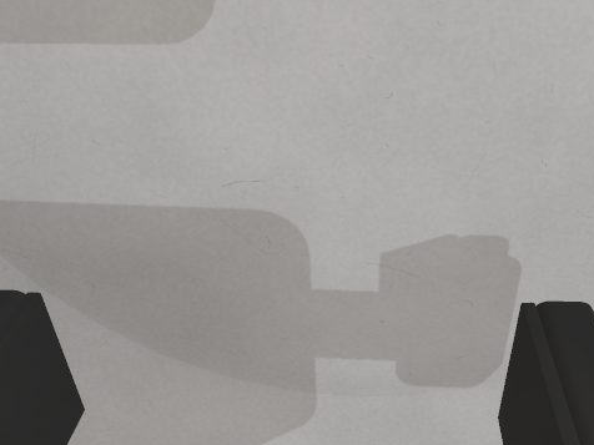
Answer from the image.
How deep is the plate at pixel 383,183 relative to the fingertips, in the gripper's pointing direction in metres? 0.019m.
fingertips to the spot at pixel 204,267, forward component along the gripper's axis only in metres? 0.020m.
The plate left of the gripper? No.
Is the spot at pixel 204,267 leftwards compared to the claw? Yes.
